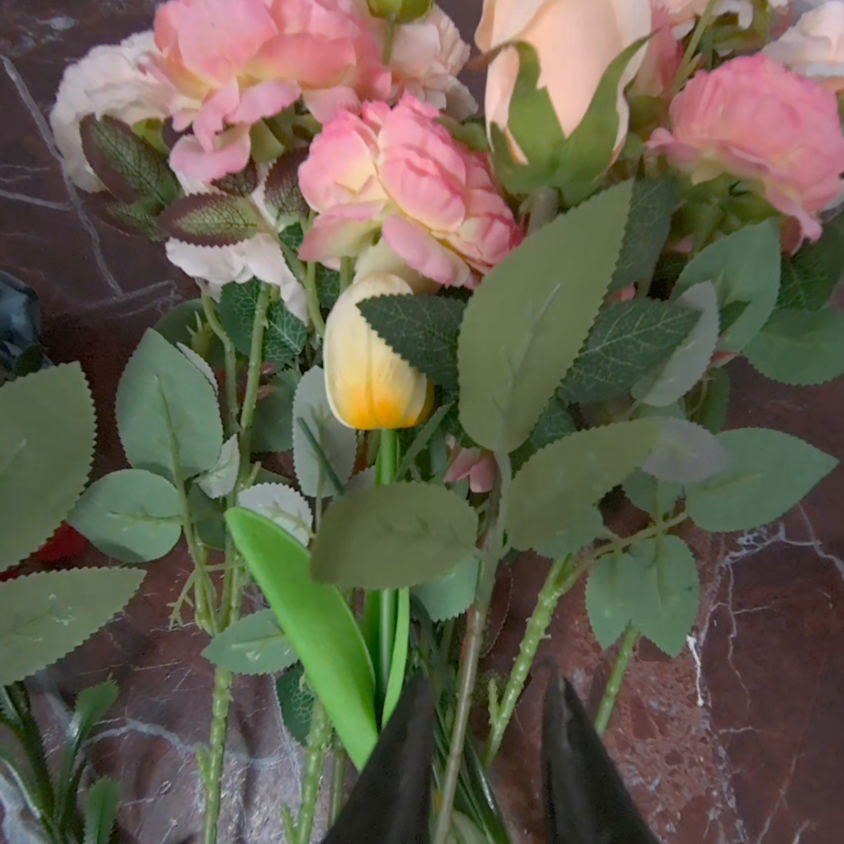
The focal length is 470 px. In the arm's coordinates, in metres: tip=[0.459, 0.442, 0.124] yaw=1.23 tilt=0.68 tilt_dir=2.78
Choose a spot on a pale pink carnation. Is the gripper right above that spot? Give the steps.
Pale pink carnation: pixel (755, 124)
Going straight down, the gripper lands at: (484, 638)
Error right in the picture ≈ 0.087 m
Error up in the picture ≈ 0.152 m
Picture right, in the arm's axes = (cos(yaw), sin(yaw)) = (cos(1.23), sin(1.23)) = (0.334, 0.942)
Picture up, in the arm's axes = (-sin(yaw), cos(yaw)) = (-0.942, 0.334)
Move = error right * picture right + error up * picture up = 0.087 * (0.334, 0.942) + 0.152 * (-0.942, 0.334) = (-0.114, 0.133) m
Goal = tip + move = (0.459, 0.442) + (-0.114, 0.133) = (0.345, 0.575) m
Length of the move = sqrt((-0.114)^2 + 0.133^2) = 0.175 m
Lined up (within 0.02 m)? 0.175 >= 0.02, so no
